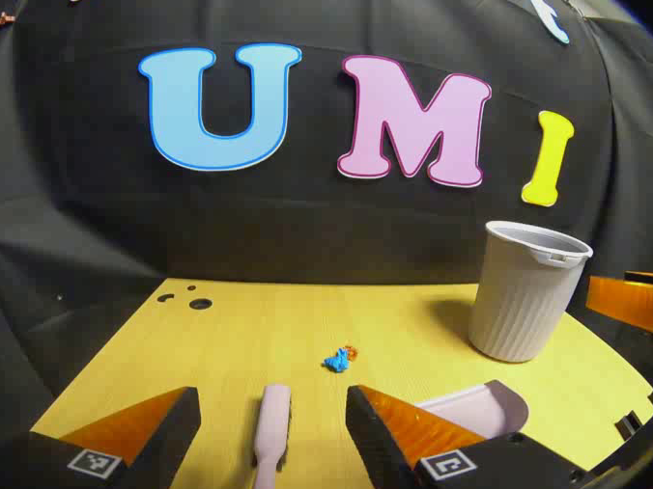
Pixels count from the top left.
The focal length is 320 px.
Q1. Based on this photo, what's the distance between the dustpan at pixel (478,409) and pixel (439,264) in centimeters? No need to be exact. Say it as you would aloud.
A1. Forty-eight centimetres

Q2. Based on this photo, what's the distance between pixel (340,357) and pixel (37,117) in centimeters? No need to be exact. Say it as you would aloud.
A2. Ninety-six centimetres

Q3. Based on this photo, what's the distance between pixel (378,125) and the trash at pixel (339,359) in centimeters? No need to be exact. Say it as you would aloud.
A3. Fifty-five centimetres

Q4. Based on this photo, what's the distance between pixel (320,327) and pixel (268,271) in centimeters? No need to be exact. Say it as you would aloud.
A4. Twenty-three centimetres

